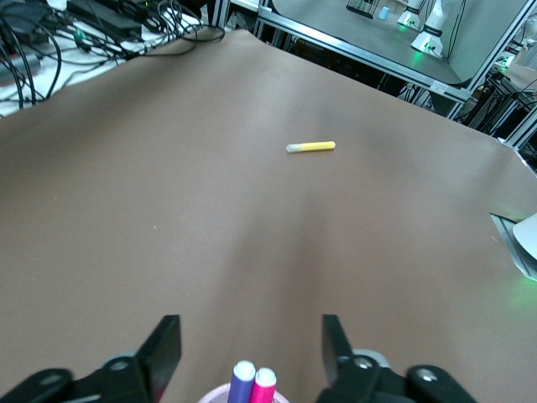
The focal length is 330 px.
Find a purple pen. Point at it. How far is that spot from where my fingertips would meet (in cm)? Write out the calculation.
Where the fingertips would meet: at (250, 328), depth ~ 16.4 cm
Purple pen: at (243, 377), depth ~ 21.7 cm
Forward = object depth - fingertip depth = 21.7 - 16.4 = 5.3 cm
Right of the fingertips ~ -0.8 cm
Down from the fingertips ~ 5.3 cm
Straight-line distance = sqrt(forward**2 + right**2 + down**2) = sqrt(5.3**2 + (-0.8)**2 + 5.3**2) = 7.5 cm
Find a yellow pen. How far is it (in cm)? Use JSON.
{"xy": [320, 146], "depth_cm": 73.0}
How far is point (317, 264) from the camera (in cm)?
47.5
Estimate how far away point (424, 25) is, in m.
2.237
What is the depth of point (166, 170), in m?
0.529
